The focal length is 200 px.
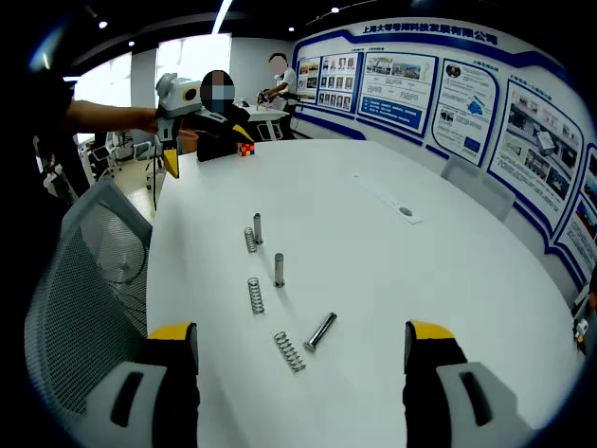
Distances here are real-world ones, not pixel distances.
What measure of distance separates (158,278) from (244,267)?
0.149m

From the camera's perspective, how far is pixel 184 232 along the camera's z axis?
1.145ft

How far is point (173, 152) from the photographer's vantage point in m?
0.289

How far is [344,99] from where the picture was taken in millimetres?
2759

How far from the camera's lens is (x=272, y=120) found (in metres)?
2.305

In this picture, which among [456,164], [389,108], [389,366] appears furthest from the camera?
[389,108]

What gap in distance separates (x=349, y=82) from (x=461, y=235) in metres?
3.119

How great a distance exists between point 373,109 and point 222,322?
9.684 feet

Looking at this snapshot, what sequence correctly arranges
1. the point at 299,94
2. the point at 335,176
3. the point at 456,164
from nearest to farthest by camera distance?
the point at 335,176 → the point at 456,164 → the point at 299,94

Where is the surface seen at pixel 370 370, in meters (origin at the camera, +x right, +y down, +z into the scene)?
(0.086, 0.174, 0.179)

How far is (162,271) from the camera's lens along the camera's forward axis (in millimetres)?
269

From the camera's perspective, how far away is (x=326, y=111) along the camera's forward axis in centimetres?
324.8

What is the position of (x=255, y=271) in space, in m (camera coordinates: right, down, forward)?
(-0.066, 0.072, 0.294)

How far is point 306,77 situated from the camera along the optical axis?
3428 mm

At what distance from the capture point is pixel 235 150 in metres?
0.730

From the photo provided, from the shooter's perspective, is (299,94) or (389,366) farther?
(299,94)

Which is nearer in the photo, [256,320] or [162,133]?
[256,320]

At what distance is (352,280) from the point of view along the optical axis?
0.293 m

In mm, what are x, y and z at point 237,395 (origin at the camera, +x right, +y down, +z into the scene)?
(-67, 183, 148)

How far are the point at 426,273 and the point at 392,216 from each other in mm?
182

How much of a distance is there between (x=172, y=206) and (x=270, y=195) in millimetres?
248

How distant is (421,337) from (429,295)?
0.258 meters

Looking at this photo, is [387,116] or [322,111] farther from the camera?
[322,111]
